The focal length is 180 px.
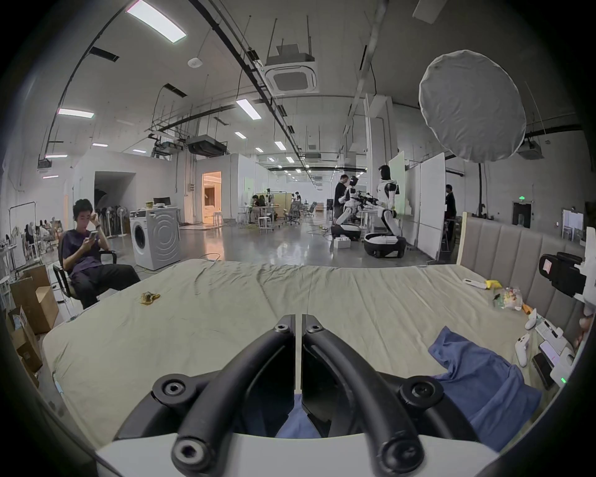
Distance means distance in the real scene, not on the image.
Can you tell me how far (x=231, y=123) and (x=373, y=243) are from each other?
736.6cm

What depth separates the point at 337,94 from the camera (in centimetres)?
468.6

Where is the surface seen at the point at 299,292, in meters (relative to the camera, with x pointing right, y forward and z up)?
(0.003, 0.719, -0.222)

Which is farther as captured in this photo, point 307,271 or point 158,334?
point 307,271

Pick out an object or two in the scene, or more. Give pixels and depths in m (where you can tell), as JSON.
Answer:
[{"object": "bed sheet", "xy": [210, 309], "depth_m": 0.553}, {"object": "blue shirt", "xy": [483, 383]}]

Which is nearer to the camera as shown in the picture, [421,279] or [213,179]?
[421,279]

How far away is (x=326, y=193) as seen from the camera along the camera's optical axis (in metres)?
7.09

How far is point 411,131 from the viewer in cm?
522.9

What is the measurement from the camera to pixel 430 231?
2.54 meters

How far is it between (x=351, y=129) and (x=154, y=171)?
8162 mm

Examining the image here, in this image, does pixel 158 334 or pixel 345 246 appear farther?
pixel 345 246

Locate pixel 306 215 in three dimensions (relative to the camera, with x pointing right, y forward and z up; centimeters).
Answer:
(34.6, 710.3, 95.1)

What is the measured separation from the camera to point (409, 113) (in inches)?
192.57

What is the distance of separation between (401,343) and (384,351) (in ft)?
0.20

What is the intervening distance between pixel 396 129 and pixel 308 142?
3952mm

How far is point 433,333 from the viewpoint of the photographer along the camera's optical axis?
1.287 ft

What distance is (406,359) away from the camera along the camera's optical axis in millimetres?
327

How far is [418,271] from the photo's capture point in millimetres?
889
